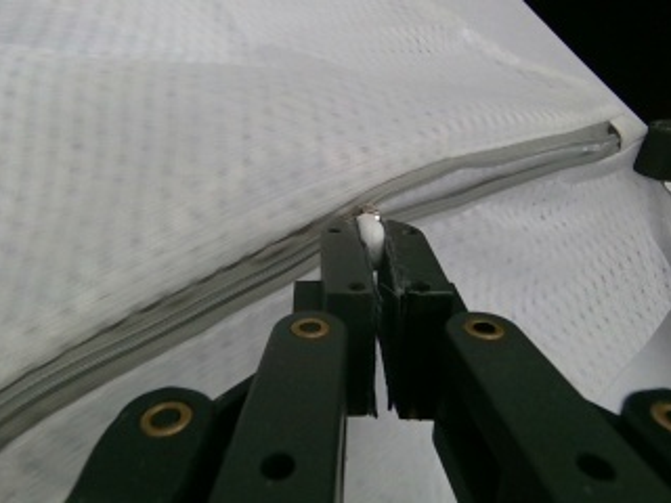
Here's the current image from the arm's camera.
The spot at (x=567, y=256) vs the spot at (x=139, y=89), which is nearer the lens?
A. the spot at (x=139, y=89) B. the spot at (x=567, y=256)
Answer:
A.
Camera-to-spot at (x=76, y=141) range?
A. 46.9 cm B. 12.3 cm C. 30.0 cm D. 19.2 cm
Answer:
B.
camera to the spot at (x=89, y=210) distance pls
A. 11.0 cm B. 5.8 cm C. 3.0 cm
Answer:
A.
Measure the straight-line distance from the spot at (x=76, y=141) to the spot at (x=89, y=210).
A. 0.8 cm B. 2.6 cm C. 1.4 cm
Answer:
B.
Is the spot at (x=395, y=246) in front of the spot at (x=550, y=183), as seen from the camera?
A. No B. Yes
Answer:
B.
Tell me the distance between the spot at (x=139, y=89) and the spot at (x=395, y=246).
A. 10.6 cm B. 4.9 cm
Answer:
A.
